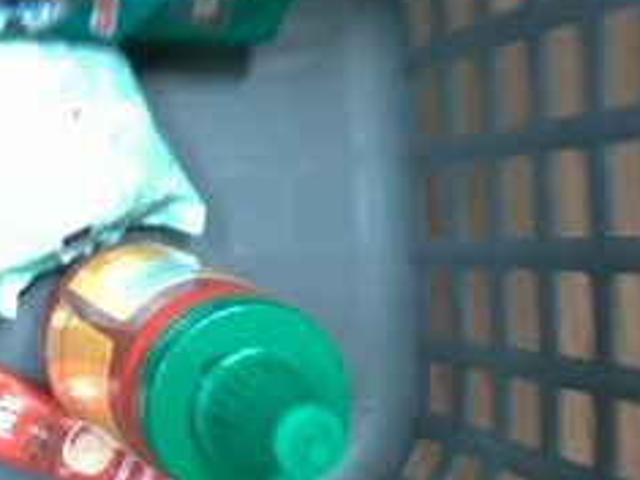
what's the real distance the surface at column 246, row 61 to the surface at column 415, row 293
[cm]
10 centimetres
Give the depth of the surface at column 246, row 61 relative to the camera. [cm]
32 centimetres
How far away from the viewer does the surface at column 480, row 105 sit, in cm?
29 centimetres
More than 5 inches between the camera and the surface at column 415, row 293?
Yes
